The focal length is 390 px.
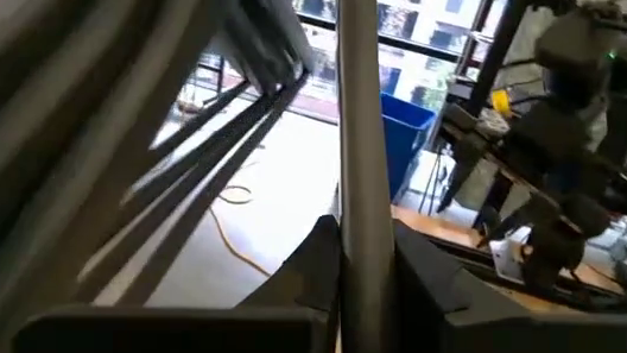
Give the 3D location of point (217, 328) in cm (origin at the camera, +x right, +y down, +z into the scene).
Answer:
(-0.9, 1.4, 3.5)

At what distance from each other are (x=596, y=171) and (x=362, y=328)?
2.278 feet

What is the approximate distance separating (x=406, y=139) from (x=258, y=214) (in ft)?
3.021

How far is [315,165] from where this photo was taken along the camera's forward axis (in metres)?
2.760

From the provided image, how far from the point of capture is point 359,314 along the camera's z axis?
7.8 cm

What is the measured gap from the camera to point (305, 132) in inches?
127.31

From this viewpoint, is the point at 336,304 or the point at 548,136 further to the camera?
the point at 548,136

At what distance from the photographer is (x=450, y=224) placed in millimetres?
882

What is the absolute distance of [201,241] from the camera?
6.060 ft

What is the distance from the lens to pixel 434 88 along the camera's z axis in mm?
3283

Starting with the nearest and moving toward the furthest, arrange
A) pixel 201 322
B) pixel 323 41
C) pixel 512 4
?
pixel 201 322 → pixel 512 4 → pixel 323 41

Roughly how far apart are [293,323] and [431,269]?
4.4 centimetres

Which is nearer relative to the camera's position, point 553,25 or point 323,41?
point 553,25

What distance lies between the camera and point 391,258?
0.272 feet

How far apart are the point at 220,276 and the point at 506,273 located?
1266 millimetres

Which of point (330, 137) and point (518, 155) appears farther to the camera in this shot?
point (330, 137)

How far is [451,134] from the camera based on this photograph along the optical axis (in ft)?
1.352

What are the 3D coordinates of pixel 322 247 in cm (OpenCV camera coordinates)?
(0.2, 1.5, 8.3)

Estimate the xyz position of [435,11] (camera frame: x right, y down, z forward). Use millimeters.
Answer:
(993, -1344, 3058)

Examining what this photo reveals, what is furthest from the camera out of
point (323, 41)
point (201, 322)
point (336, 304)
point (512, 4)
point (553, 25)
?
point (323, 41)

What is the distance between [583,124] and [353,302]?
40.4cm

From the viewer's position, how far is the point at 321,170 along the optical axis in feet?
8.956

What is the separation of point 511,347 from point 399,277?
0.127 feet
